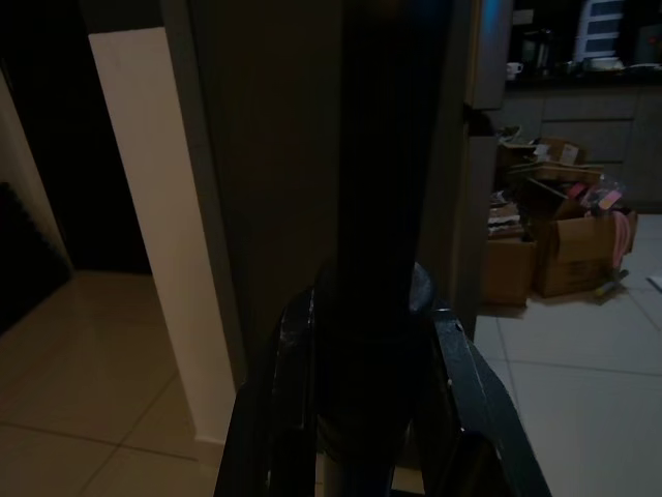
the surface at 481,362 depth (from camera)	7 centimeters
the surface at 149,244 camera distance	72 centimeters
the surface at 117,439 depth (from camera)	101 centimeters
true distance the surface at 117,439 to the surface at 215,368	44 centimeters
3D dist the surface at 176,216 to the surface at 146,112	17 centimeters
